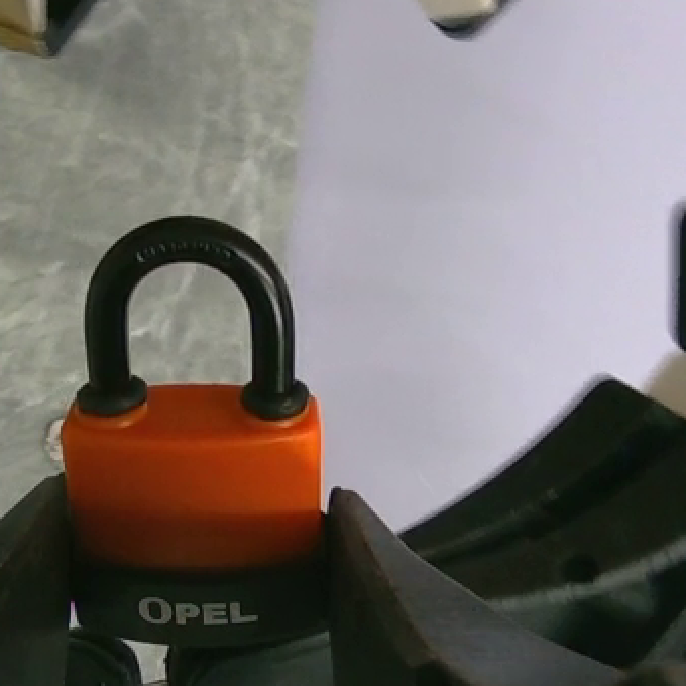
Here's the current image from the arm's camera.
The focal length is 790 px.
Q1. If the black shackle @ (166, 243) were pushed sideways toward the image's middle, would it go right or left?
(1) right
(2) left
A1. 1

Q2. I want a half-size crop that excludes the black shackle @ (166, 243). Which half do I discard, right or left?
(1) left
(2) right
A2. 1

